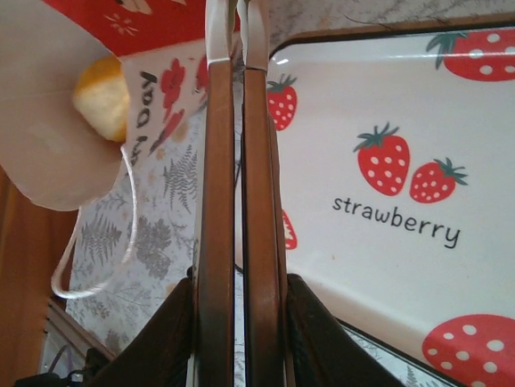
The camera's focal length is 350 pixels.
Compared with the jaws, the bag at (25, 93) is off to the left.
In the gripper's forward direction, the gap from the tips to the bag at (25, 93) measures 29.5 cm.
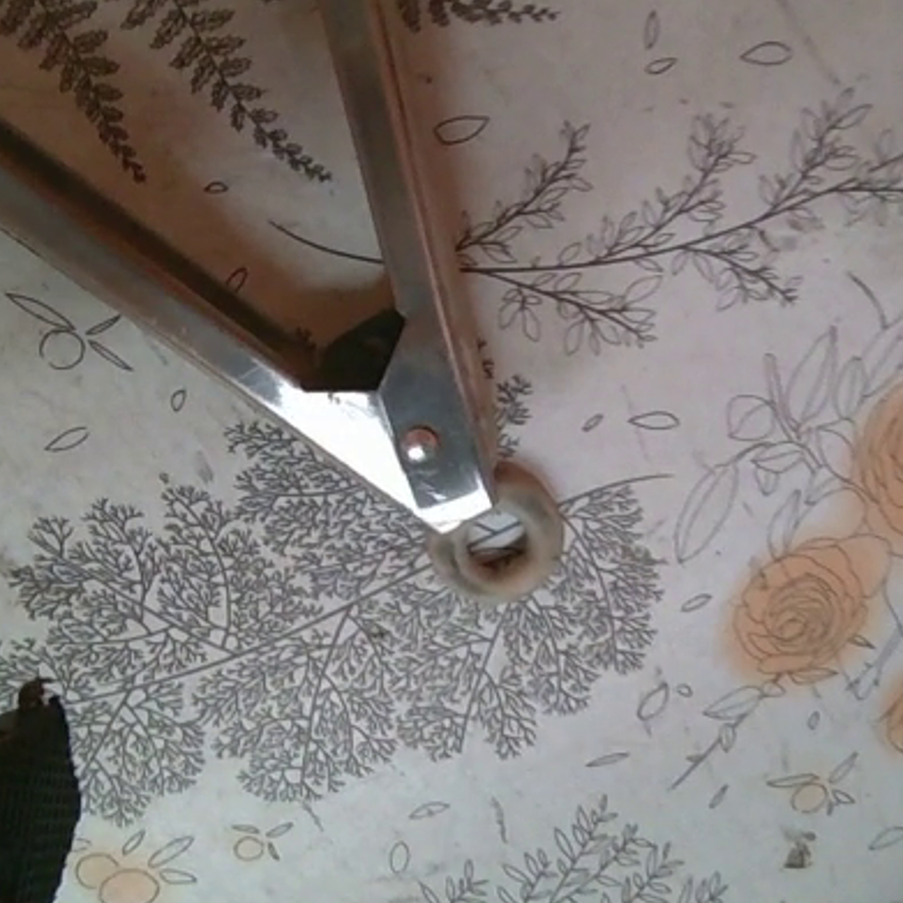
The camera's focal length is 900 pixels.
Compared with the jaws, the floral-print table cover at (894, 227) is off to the right.
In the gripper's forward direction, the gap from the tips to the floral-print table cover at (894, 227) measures 8.5 cm.
